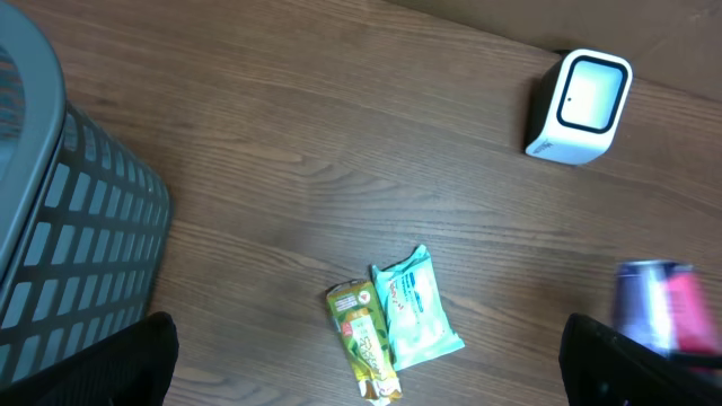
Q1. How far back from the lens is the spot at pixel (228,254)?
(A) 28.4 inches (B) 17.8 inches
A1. (B) 17.8 inches

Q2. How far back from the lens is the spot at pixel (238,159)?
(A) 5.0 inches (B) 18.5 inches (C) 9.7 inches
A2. (B) 18.5 inches

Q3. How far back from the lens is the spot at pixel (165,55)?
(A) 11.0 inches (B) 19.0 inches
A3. (B) 19.0 inches

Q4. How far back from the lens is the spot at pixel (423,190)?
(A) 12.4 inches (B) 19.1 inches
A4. (B) 19.1 inches

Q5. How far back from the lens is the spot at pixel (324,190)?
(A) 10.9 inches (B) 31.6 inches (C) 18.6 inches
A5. (C) 18.6 inches

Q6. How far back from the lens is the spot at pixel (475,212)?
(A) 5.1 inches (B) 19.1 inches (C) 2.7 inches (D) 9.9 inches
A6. (B) 19.1 inches

